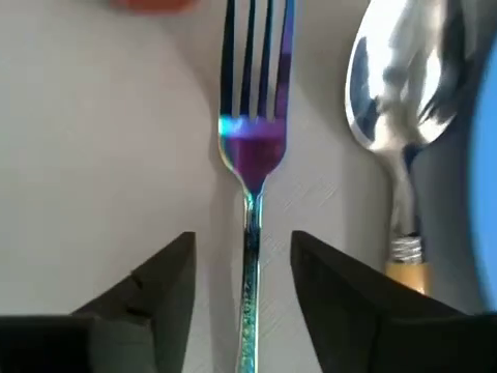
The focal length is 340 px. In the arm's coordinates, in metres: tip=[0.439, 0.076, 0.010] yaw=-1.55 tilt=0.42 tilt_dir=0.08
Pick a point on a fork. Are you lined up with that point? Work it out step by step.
Fork: at (253, 155)
Spot straight below the gripper: (247, 240)
Offset right in the image ≈ 0.002 m
Offset up in the image ≈ 0.029 m
Image right, in the arm's axes = (cos(yaw), sin(yaw)) = (cos(-1.55), sin(-1.55)) = (0.021, -1.000)
Image up, in the arm's axes = (-sin(yaw), cos(yaw)) = (1.000, 0.021)
Move = offset right × image right + offset up × image up = 0.002 × (0.021, -1.000) + 0.029 × (1.000, 0.021) = (0.029, -0.001) m
Goal = tip + move = (0.439, 0.076) + (0.029, -0.001) = (0.468, 0.075) m
Distance to move = √(0.029² + (-0.001)²) = 0.029 m
Lined up (within 0.02 m)? 0.029 ≥ 0.02, so no
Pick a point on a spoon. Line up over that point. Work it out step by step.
Spoon: at (401, 93)
Spot straight below the gripper: (247, 240)
Offset right in the image ≈ 0.051 m
Offset up in the image ≈ 0.049 m
Image right, in the arm's axes = (cos(yaw), sin(yaw)) = (cos(-1.55), sin(-1.55)) = (0.021, -1.000)
Image up, in the arm's axes = (-sin(yaw), cos(yaw)) = (1.000, 0.021)
Move = offset right × image right + offset up × image up = 0.051 × (0.021, -1.000) + 0.049 × (1.000, 0.021) = (0.050, -0.050) m
Goal = tip + move = (0.439, 0.076) + (0.050, -0.050) = (0.489, 0.026) m
Distance to move = √(0.050² + (-0.050)²) = 0.071 m
Lined up already (within 0.02 m)? 0.071 ≥ 0.02, so no
